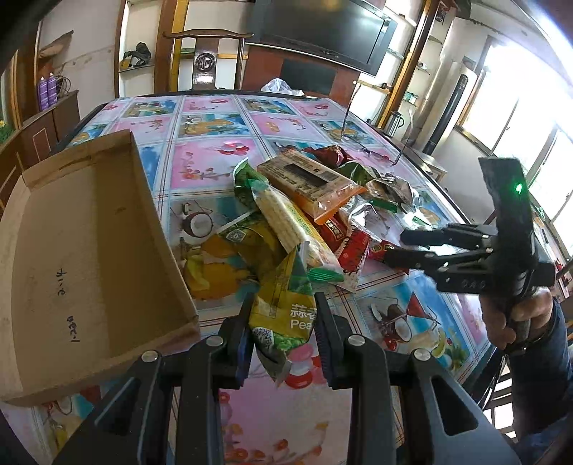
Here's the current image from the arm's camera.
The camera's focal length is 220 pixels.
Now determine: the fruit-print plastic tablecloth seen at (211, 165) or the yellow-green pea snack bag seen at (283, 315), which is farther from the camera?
the fruit-print plastic tablecloth

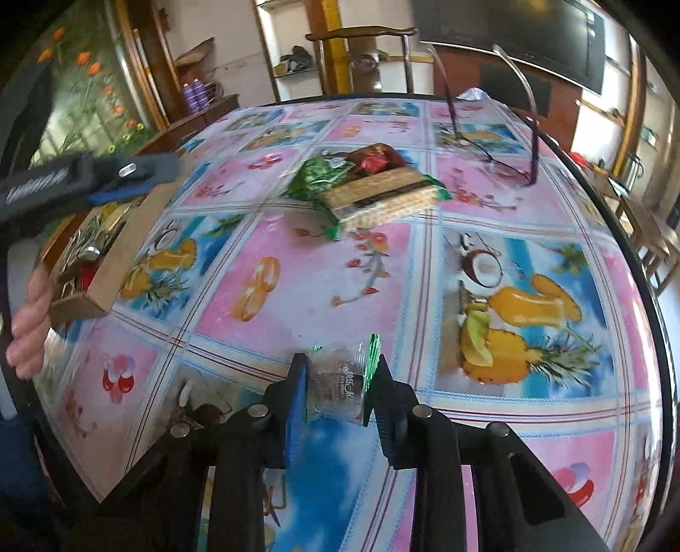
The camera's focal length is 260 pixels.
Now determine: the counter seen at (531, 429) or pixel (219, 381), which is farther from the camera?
pixel (219, 381)

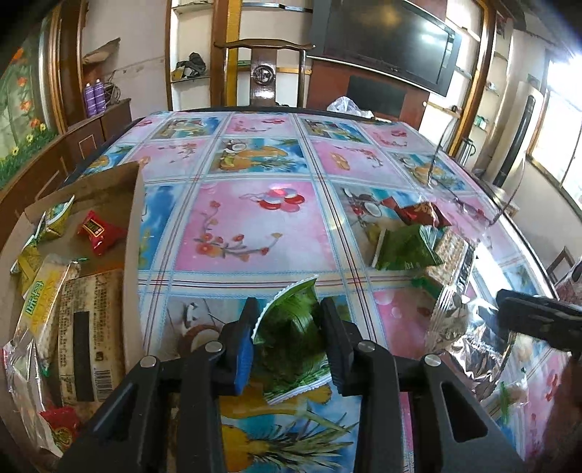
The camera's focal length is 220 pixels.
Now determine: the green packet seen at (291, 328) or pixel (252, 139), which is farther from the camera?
pixel (252, 139)

